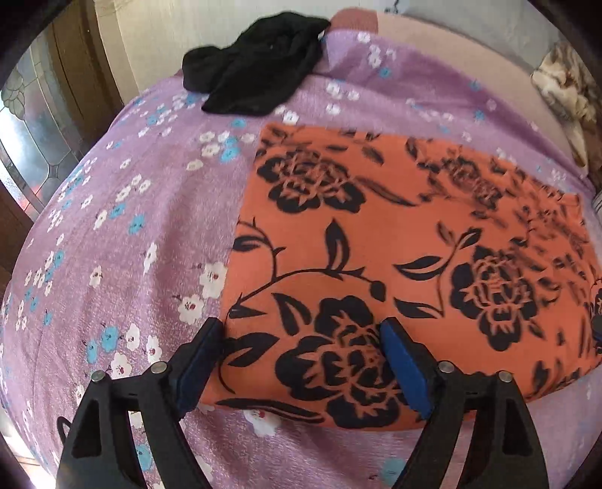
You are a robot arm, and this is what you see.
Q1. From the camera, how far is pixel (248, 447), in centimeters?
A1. Roughly 9.3 centimeters.

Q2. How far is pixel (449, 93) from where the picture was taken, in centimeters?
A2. Roughly 27.9 centimeters.

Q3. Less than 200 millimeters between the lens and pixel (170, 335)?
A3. Yes.

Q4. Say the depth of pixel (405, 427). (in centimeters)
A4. Roughly 8.3 centimeters.

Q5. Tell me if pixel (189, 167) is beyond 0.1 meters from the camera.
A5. Yes.

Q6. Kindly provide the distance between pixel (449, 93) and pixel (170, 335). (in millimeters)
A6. Roughly 534 millimeters.

